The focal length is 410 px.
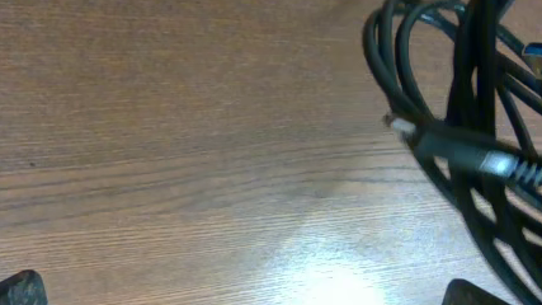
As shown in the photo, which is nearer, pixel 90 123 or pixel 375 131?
pixel 90 123

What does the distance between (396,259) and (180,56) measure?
0.740ft

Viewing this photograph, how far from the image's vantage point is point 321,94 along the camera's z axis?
280mm

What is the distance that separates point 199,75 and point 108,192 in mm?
89

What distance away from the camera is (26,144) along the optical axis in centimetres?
22.2

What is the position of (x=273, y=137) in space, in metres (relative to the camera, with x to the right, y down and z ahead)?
(0.001, -0.010, 0.274)

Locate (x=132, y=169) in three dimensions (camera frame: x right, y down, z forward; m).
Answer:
(-0.084, 0.010, 0.245)

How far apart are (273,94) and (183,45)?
0.213 feet

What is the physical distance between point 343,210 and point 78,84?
0.641 ft

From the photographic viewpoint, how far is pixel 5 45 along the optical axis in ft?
0.688

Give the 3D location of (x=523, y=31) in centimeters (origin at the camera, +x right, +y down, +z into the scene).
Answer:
(19.9, -9.6, 33.3)

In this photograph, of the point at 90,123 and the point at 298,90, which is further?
the point at 298,90

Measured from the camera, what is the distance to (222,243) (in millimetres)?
274

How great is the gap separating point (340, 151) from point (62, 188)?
0.181 metres

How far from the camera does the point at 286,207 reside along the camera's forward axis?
11.27 inches

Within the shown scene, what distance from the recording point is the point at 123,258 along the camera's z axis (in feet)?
0.828

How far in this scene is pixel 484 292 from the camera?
86mm

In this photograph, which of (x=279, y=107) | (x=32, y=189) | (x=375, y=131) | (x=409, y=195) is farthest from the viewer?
(x=409, y=195)

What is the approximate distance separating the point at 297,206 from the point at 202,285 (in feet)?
0.274

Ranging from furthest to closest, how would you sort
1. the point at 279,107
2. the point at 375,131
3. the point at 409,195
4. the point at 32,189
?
the point at 409,195 > the point at 375,131 > the point at 279,107 > the point at 32,189

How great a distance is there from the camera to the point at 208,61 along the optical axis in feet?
0.818

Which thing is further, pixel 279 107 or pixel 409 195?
pixel 409 195

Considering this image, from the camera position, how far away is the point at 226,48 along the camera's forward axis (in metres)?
0.252
